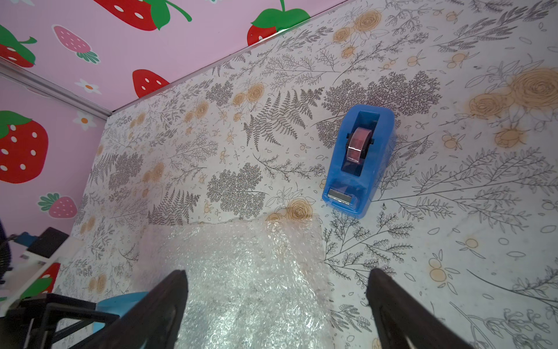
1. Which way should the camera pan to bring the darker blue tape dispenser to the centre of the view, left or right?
Right
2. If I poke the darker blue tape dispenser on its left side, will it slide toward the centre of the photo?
No
